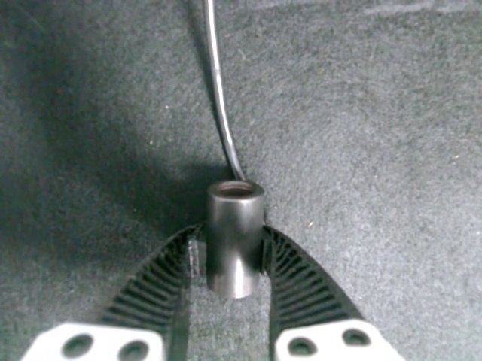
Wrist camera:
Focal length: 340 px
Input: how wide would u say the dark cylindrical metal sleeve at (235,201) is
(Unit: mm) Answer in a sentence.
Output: Measured across, the dark cylindrical metal sleeve at (235,201) comes to 17 mm.
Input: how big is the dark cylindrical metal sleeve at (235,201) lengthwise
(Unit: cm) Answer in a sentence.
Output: The longest side of the dark cylindrical metal sleeve at (235,201) is approximately 3.8 cm.
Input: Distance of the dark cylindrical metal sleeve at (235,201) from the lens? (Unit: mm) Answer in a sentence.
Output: The distance between the lens and the dark cylindrical metal sleeve at (235,201) is 104 mm.
